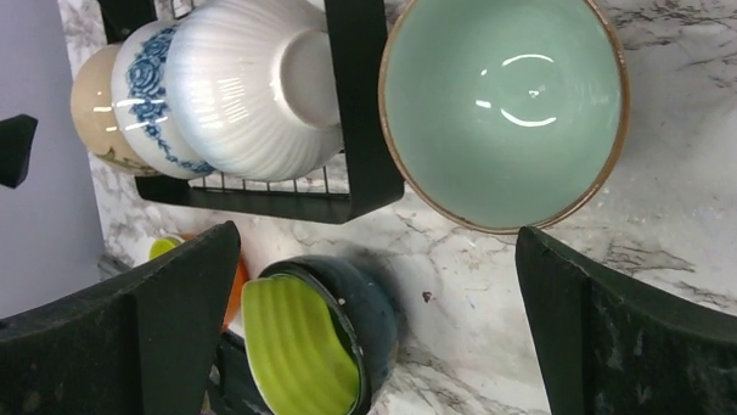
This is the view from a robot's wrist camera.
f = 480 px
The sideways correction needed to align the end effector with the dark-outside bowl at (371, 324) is 0.008 meters left.
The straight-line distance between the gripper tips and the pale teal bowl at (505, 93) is 0.147 meters.
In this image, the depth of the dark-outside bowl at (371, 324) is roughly 0.310 meters.
